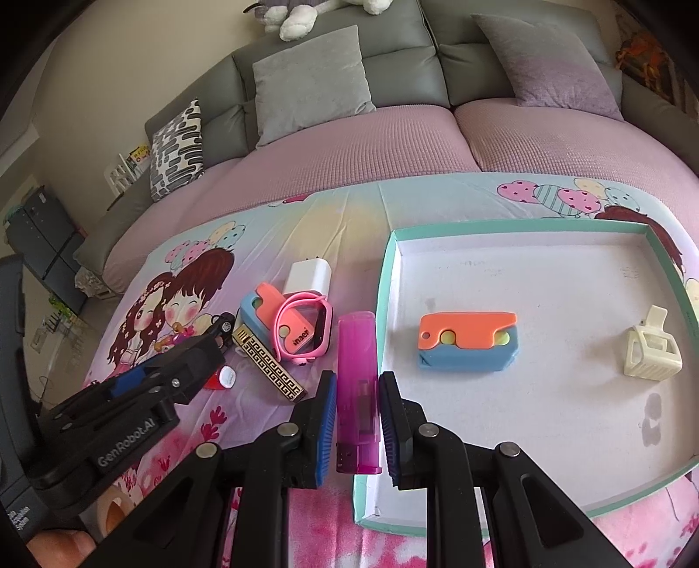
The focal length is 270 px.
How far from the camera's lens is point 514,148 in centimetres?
35.0

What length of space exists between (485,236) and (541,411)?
0.510 feet

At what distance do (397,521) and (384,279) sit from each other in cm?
17.8

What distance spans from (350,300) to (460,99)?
33.56 inches

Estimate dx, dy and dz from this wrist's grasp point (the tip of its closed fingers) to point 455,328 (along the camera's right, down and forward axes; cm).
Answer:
(6.7, -2.3, 4.3)

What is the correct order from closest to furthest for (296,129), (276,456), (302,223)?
(276,456), (302,223), (296,129)

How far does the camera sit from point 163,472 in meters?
0.19

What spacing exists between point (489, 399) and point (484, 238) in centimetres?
14.1

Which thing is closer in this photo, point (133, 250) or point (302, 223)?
point (302, 223)

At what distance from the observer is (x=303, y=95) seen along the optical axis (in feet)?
2.03

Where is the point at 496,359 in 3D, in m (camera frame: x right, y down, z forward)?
(0.092, 0.032, 0.154)

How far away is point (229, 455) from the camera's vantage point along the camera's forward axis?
0.07m

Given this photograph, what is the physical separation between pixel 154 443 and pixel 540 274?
0.928 ft

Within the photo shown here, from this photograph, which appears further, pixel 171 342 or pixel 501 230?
pixel 171 342

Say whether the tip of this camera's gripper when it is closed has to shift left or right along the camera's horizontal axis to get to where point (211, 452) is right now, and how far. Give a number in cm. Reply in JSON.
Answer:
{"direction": "left", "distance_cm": 4.3}

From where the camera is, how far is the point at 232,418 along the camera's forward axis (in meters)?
0.21

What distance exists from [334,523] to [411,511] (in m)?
0.05

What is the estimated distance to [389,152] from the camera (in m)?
0.43

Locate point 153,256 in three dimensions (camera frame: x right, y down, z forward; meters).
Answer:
(-0.475, -0.125, 0.499)

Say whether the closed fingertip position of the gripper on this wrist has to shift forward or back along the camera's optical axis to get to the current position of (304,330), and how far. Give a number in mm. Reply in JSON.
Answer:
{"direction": "forward", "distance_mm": 94}

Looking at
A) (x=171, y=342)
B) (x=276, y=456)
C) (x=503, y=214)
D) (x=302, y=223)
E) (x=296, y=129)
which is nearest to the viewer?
(x=276, y=456)

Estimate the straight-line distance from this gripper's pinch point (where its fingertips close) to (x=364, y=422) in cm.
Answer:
2.5

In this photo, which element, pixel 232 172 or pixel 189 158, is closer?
pixel 232 172

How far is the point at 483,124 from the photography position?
45.4 centimetres

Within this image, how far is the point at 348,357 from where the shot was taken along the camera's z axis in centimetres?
12.4

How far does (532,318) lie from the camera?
175 mm

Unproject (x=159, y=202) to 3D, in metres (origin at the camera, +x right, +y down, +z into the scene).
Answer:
(-0.897, -0.489, 0.928)
